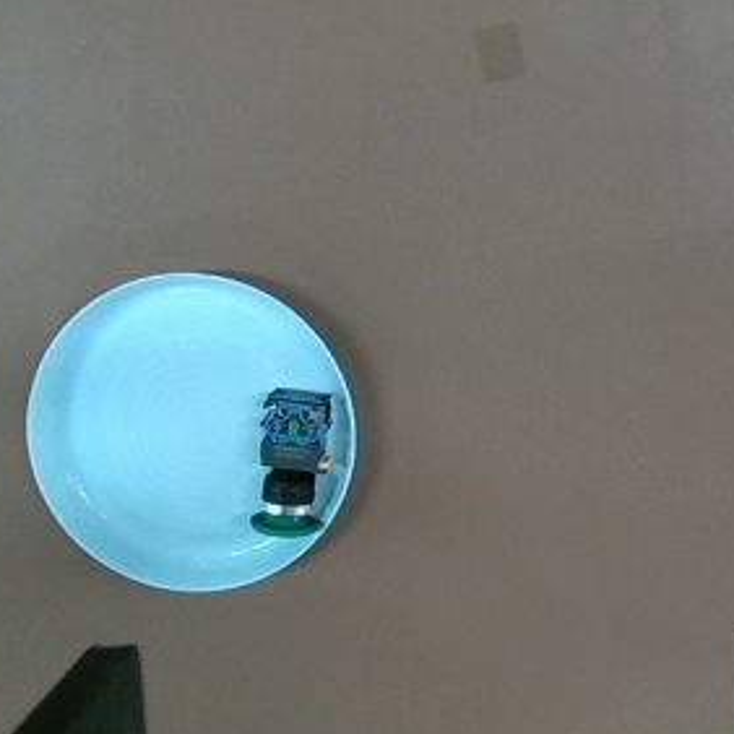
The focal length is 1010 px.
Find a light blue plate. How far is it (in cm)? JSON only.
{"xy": [152, 383], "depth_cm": 57.8}
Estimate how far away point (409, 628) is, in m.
0.598
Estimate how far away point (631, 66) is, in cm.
55.8
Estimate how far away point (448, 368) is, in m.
0.579
